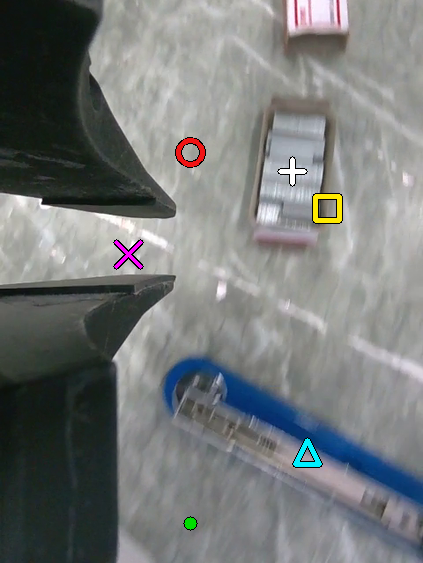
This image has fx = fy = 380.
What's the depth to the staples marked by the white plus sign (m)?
0.220 meters.
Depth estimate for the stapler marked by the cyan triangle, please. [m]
0.188 meters.
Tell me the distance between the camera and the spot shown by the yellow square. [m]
0.222 meters.
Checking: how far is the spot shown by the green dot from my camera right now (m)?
0.216 meters.
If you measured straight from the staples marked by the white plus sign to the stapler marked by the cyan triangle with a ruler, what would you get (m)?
0.151 meters.
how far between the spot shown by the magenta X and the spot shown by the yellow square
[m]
0.122 meters.
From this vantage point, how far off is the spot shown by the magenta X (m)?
0.232 meters.
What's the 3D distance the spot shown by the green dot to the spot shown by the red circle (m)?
0.214 meters.
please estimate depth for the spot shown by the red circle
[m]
0.235 meters.
